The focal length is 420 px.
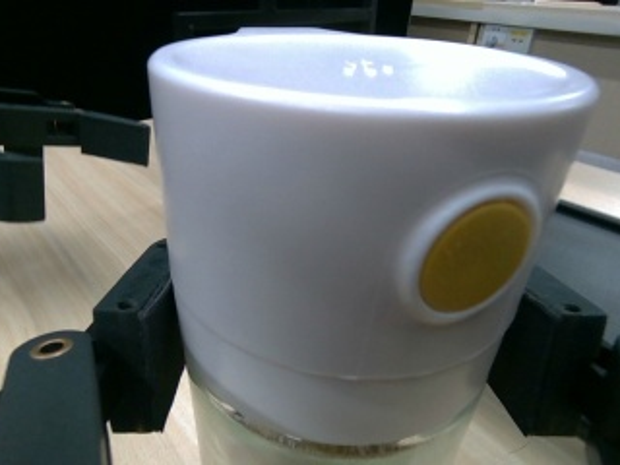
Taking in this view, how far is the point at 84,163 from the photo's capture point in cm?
43.3

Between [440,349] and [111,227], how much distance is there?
322 millimetres

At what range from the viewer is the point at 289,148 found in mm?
47

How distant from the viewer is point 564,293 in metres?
0.078

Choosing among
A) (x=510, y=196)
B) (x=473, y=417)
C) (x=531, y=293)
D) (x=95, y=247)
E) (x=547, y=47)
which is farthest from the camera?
(x=547, y=47)

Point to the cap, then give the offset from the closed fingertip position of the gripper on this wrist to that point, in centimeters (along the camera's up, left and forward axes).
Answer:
[361,233], offset (0.6, -0.4, -6.2)

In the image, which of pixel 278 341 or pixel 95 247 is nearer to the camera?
pixel 278 341

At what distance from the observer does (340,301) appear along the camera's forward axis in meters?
0.056

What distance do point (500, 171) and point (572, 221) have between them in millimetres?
371

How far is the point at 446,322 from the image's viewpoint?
0.200ft

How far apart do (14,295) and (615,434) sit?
298 millimetres

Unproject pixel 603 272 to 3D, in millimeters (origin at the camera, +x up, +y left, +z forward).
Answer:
(-27, -199, 296)

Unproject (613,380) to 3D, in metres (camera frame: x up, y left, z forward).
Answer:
(-0.023, -0.047, 0.068)

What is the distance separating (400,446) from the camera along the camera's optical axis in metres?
0.071

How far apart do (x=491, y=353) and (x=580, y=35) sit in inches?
58.78

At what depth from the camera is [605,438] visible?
0.229ft

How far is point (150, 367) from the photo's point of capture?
7.1 centimetres

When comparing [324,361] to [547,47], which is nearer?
[324,361]
